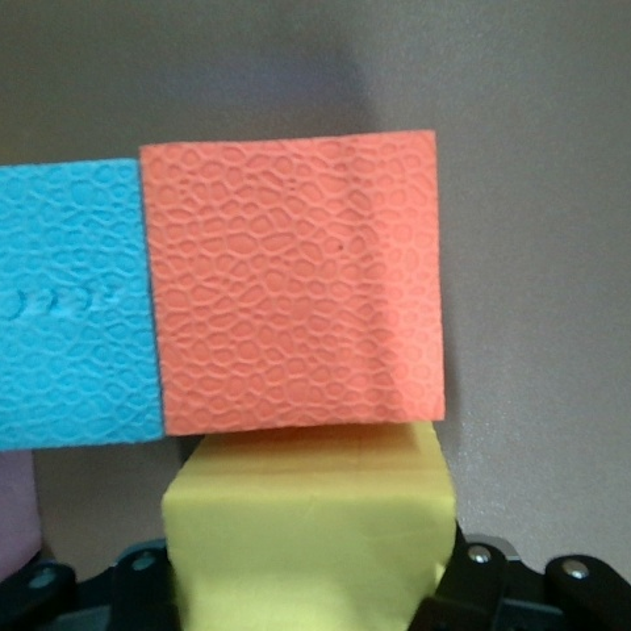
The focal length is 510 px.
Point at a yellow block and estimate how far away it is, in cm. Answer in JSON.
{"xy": [305, 529], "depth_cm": 10.8}
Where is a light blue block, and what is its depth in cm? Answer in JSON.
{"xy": [47, 360], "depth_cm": 10.4}
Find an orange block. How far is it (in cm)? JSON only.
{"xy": [293, 249], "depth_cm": 10.3}
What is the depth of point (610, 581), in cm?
10.1
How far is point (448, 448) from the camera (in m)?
0.173
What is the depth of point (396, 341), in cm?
10.5
